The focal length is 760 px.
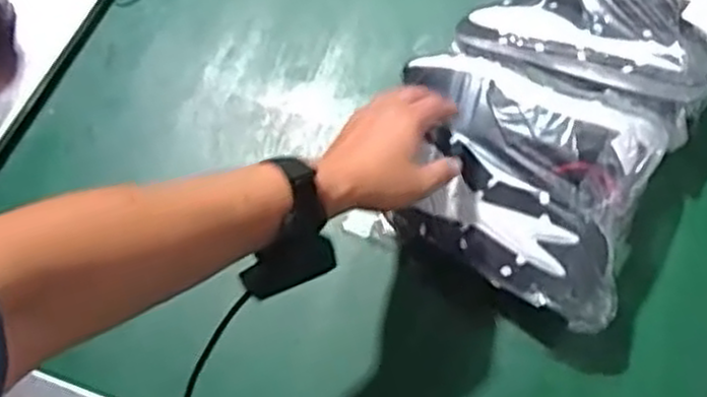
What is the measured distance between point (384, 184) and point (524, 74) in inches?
10.35

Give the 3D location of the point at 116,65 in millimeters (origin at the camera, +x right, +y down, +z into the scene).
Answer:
(-279, -159, 917)

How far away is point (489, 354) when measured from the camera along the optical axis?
0.72 m

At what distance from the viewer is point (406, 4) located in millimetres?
1078

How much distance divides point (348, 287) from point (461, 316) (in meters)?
0.12

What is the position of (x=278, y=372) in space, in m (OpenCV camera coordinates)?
(-0.069, 0.165, 0.758)

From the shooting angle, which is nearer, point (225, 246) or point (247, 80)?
point (225, 246)

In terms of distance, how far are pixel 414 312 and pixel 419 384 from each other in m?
0.07

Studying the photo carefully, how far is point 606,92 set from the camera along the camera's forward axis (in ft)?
2.39

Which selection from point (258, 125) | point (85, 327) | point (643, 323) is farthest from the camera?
point (258, 125)

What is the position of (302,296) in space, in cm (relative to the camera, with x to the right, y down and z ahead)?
(-5.0, 9.8, 78.3)

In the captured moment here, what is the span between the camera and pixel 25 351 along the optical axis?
1.458ft

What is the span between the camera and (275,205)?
528 millimetres

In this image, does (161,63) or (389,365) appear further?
(161,63)

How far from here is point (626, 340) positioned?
0.70 meters

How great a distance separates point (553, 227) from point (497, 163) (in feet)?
0.27

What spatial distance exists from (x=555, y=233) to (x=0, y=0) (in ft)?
2.18

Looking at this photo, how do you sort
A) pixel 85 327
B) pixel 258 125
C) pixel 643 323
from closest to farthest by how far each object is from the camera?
1. pixel 85 327
2. pixel 643 323
3. pixel 258 125

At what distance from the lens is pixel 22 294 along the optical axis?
42.6cm

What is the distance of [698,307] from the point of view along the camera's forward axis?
2.268 ft

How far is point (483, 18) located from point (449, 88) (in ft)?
0.42

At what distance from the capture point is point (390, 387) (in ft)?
2.40
